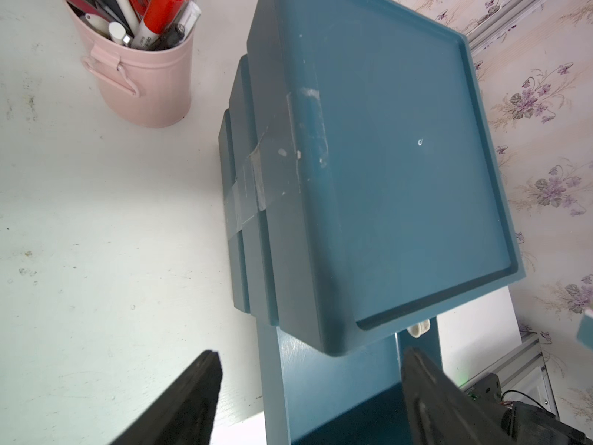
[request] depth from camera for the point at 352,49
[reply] ~15.2 centimetres
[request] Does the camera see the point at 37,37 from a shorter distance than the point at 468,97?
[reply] no
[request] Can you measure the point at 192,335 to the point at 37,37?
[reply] ~33.7 centimetres
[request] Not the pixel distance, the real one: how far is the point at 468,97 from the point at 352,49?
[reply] ~12.5 centimetres
